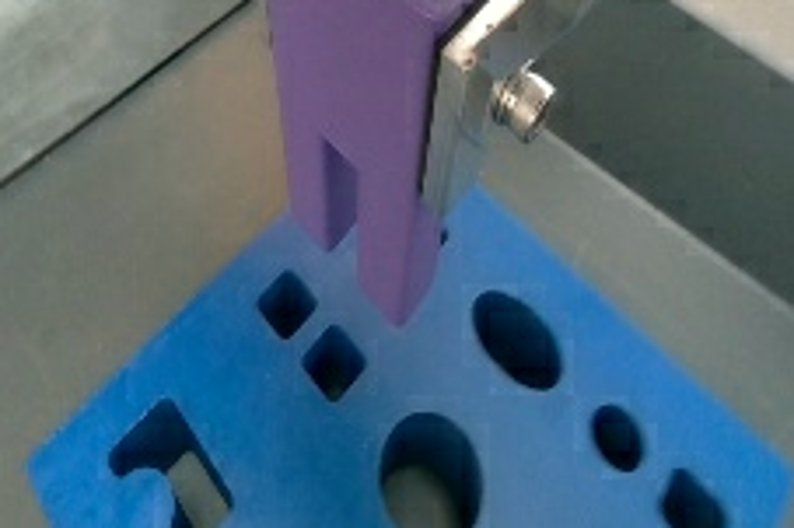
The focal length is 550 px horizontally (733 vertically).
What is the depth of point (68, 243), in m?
0.341
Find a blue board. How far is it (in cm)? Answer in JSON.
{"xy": [596, 491], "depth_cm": 22.1}
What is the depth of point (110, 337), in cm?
30.9
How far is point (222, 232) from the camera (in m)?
0.345
